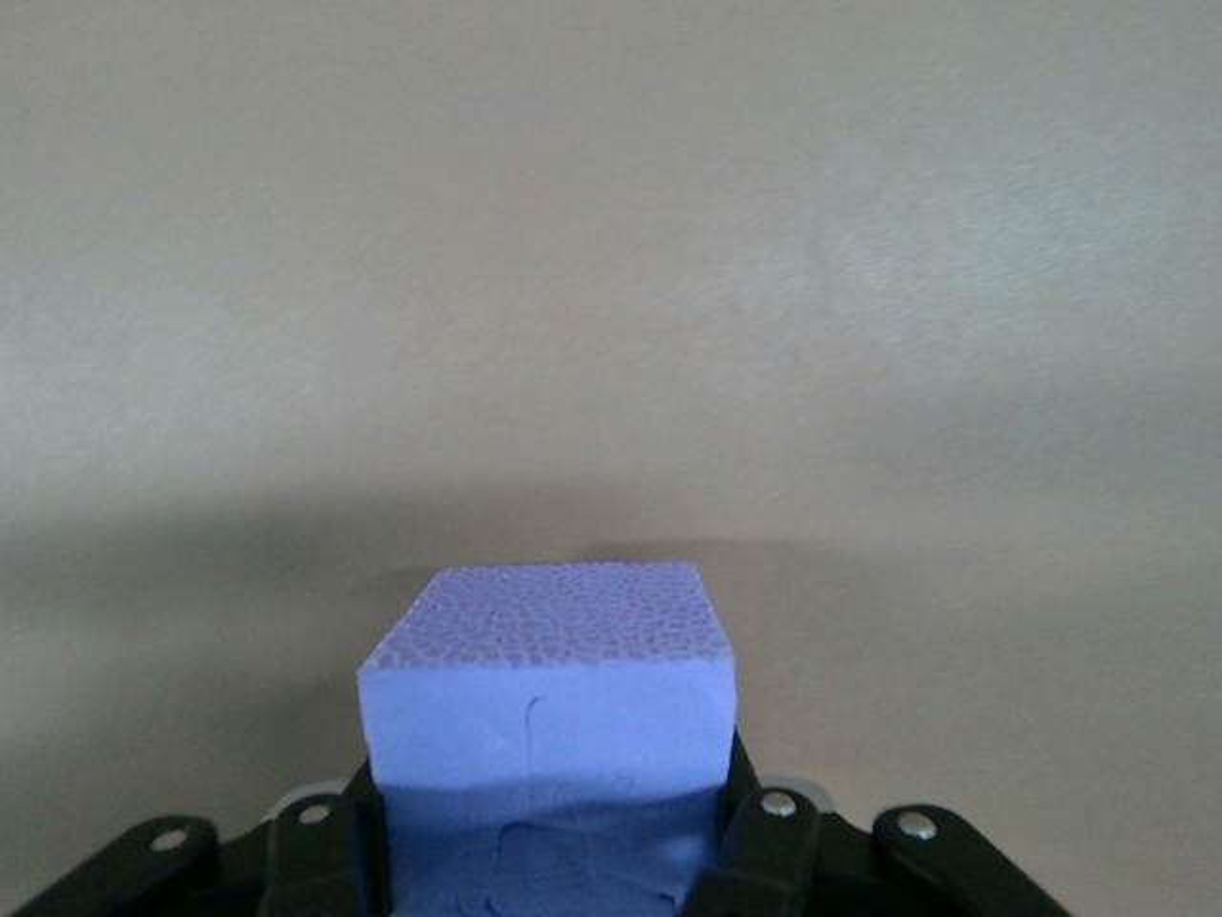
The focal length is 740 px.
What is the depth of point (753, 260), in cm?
20.8
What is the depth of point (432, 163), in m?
0.208
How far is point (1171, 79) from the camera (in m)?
0.201
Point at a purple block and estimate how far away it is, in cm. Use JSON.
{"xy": [548, 705], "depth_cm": 11.6}
